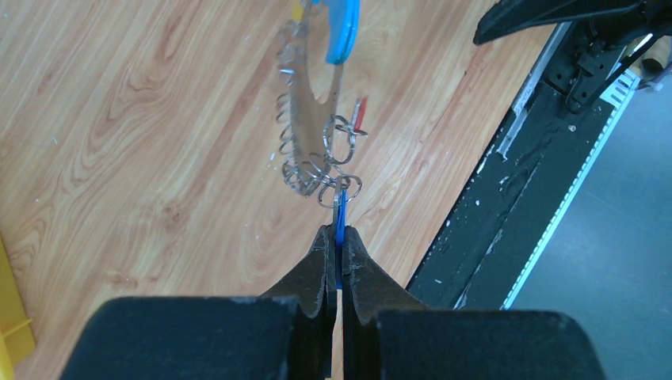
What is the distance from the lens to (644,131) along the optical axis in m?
0.431

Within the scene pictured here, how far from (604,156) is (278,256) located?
1.380 feet

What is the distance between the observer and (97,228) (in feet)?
1.174

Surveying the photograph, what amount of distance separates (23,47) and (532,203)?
575 millimetres

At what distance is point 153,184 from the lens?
1.188 feet

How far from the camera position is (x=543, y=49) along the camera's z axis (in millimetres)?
412

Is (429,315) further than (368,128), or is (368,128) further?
(368,128)

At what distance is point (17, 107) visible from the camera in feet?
1.111

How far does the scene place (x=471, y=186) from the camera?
409 mm

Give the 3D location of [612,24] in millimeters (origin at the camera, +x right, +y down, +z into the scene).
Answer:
(304, -189, 380)

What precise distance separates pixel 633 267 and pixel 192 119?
1.891 feet

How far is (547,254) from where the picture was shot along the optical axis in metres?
0.427

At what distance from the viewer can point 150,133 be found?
0.357 metres

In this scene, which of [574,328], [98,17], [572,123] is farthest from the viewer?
[572,123]

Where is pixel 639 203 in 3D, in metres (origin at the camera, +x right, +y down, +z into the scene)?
(0.386, 0.013, 0.439)

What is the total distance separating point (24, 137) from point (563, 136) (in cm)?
59.5

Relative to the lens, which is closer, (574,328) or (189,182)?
(574,328)
